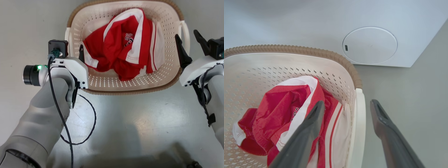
Q: in the picture how much farther away the white washer near (x=289, y=23) is than the surface at (x=320, y=8)
In cm, please.
A: 3.9 cm
Q: in the picture how much farther away the surface at (x=322, y=46) is than the surface at (x=349, y=76)
In cm, please.
A: 9.9 cm
Q: What's the distance to the round flat panel near (x=369, y=45) from the camera position? In cm, please.
A: 23.9 cm
